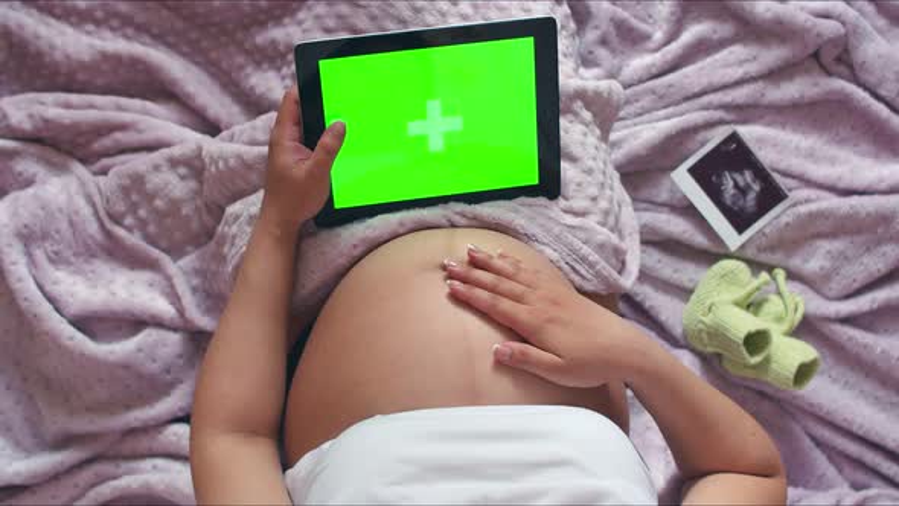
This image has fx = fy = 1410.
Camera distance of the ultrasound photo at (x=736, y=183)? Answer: Somewhere near 150.4cm.
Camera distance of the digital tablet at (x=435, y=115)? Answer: Somewhere near 125.6cm.
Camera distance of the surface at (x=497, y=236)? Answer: Somewhere near 128.3cm.
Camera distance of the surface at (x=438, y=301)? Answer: Somewhere near 121.5cm.
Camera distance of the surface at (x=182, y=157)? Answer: Somewhere near 140.2cm.
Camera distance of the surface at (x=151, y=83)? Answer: Somewhere near 146.1cm.
